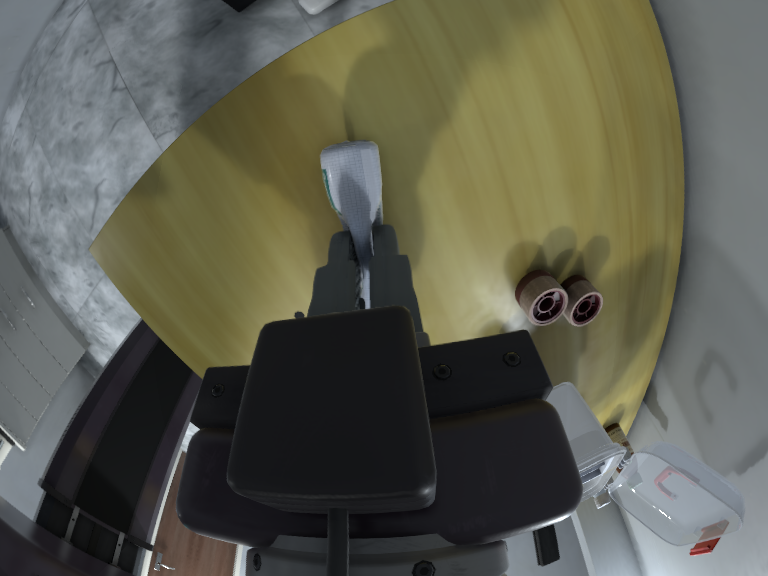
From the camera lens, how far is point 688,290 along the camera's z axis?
20.4 centimetres

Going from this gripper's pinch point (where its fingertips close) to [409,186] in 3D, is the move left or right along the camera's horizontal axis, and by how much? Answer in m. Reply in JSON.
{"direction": "right", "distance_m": 0.024}

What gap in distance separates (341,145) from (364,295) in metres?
0.078

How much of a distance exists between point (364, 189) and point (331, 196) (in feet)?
0.052

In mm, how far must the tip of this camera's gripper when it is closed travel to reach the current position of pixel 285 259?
62

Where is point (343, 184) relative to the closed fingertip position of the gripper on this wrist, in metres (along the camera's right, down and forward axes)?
(-0.009, -0.026, -0.031)

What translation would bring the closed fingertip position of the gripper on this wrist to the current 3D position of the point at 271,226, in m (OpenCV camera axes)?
(-0.061, -0.018, 0.017)

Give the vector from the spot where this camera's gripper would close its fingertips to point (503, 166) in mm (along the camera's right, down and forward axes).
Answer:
(81, -53, 2)

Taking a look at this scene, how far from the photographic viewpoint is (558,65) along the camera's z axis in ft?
0.400

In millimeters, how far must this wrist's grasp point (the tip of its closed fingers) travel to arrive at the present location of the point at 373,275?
43

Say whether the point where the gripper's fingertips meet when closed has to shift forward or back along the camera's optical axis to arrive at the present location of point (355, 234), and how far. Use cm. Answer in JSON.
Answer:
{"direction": "back", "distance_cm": 1.8}

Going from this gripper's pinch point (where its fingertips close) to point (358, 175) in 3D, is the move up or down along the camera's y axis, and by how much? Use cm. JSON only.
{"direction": "up", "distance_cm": 2.9}

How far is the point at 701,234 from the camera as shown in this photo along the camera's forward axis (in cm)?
16.2

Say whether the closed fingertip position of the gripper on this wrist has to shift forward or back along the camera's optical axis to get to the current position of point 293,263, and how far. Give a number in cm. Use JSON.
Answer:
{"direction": "forward", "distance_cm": 3.1}

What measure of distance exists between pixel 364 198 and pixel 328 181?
0.060ft

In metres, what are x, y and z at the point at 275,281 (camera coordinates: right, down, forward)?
(-0.074, -0.004, 0.195)

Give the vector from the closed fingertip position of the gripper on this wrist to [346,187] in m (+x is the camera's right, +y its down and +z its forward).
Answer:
(-0.007, -0.025, -0.030)

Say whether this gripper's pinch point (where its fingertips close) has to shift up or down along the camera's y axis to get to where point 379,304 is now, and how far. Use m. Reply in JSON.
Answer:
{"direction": "down", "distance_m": 0.026}

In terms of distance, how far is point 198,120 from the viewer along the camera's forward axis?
133 millimetres

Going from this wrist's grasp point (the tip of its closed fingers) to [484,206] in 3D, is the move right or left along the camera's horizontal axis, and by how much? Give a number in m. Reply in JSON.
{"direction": "right", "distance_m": 0.071}
